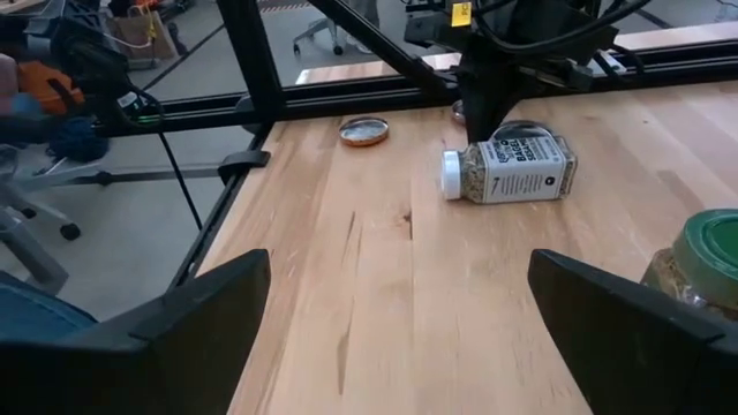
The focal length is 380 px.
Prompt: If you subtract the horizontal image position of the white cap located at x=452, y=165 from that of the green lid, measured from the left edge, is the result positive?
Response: yes

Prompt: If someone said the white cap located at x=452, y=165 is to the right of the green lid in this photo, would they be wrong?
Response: yes

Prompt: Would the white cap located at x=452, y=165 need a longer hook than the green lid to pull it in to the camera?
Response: yes

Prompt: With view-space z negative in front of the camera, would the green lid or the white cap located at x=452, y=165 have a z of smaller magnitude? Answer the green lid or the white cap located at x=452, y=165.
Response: the green lid

